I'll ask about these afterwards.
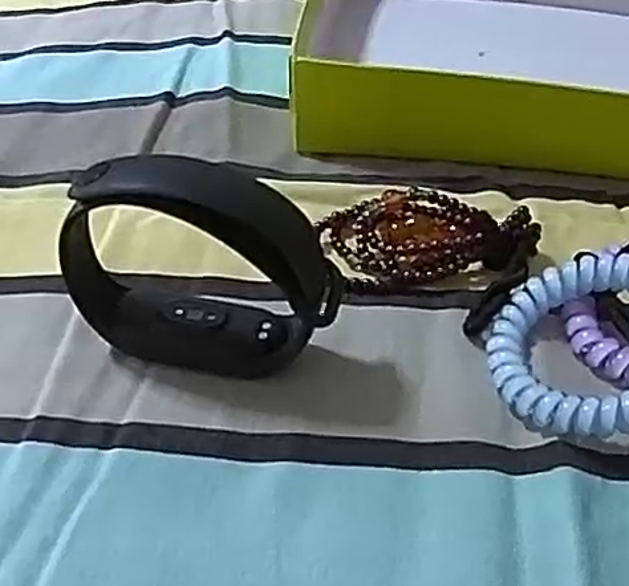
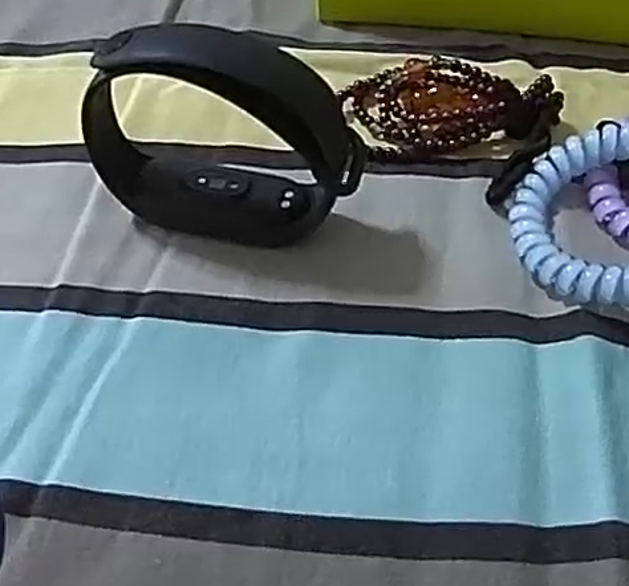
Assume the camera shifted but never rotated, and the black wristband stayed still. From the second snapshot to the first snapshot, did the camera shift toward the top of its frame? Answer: yes
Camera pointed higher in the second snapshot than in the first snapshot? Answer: no
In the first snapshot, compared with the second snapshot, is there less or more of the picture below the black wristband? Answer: less
